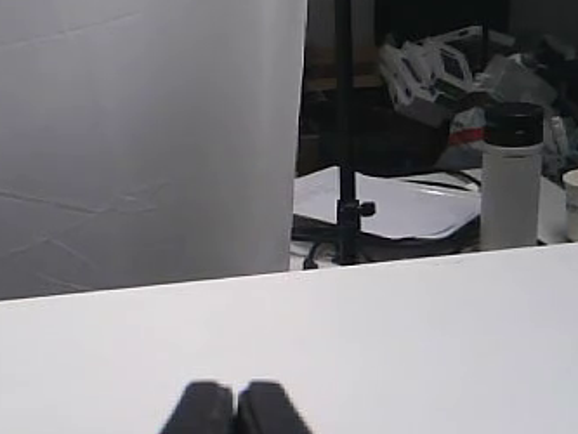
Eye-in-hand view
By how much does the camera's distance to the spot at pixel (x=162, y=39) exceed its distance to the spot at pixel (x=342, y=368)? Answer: 434 mm
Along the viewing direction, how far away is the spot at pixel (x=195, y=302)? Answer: 685 mm
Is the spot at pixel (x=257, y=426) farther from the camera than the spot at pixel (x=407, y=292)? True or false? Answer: false
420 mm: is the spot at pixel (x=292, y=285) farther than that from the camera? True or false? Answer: true
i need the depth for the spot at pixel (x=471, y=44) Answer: 3993 mm
